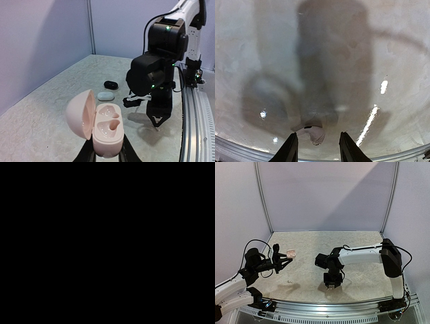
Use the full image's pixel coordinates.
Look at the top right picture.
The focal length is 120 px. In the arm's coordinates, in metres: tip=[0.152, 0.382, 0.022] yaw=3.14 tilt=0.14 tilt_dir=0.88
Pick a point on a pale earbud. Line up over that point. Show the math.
Pale earbud: pixel (312, 133)
Where the gripper would land: (318, 138)
Offset right in the picture: about -0.006 m
Offset up in the picture: about 0.002 m
Picture right, in the arm's axes = (cos(yaw), sin(yaw)) = (cos(3.14), sin(3.14)) = (-1.000, 0.002)
Picture up, in the arm's axes = (-sin(yaw), cos(yaw)) = (-0.002, -1.000)
Move = offset right * picture right + offset up * picture up = -0.006 * (-1.000, 0.002) + 0.002 * (-0.002, -1.000) = (0.006, -0.002) m
Goal = tip + move = (0.152, 0.382) + (0.006, -0.002) = (0.158, 0.380) m
Distance to move = sqrt(0.006^2 + (-0.002)^2) = 0.006 m
Lined up already (within 0.02 m)? 0.006 < 0.02, so yes
